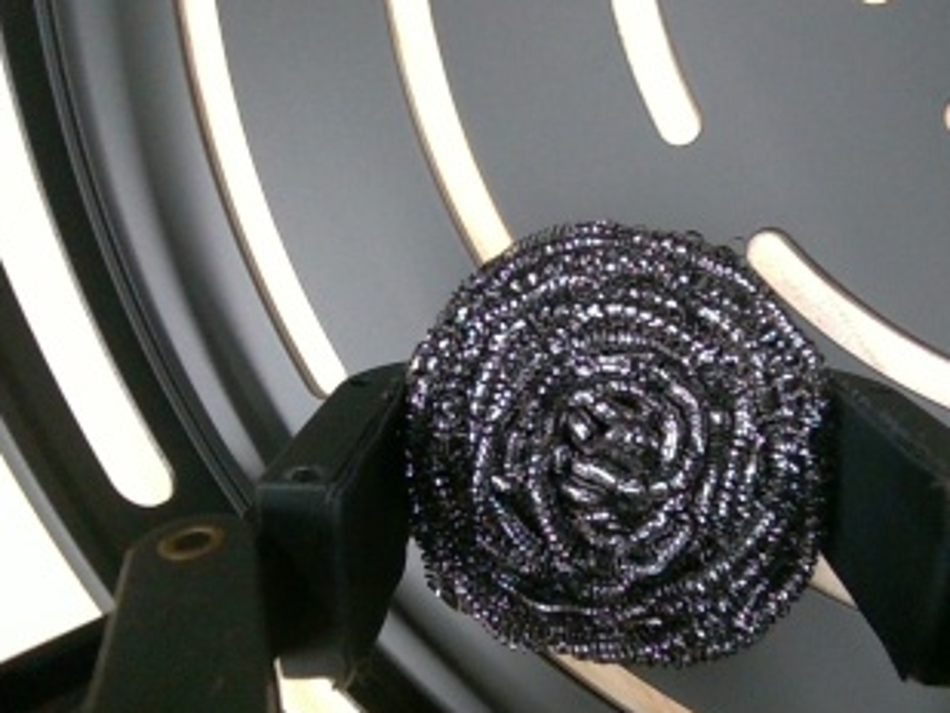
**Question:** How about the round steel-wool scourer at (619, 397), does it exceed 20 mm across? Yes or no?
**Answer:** Yes.

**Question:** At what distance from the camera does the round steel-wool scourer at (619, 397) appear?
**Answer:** 7.0 cm.

